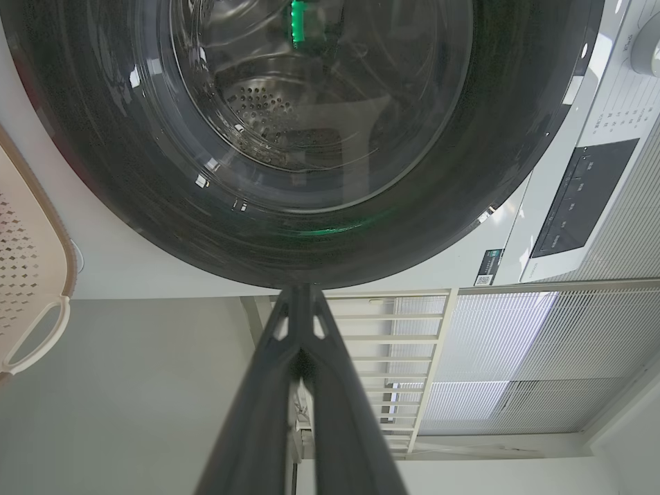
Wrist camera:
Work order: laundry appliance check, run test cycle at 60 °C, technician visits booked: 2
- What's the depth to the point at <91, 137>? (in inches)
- about 11.6 inches
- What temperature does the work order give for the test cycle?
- 60 °C
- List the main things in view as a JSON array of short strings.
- ["washing machine", "pink perforated basket", "gripper fingers", "white bars", "ribbed translucent panels", "wall"]
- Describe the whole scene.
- The view is tilted, with a white front-loading washing machine and its round, dark-rimmed glass door filling the upper part. A pale pink perforated basket is at the left edge, and a plain grey-white wall is below it. To the lower right there are white bars and ribbed translucent panels, and dark gripper fingers reach in from the bottom.
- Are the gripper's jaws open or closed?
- They look closed.
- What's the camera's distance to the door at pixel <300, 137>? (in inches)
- about 14.4 inches
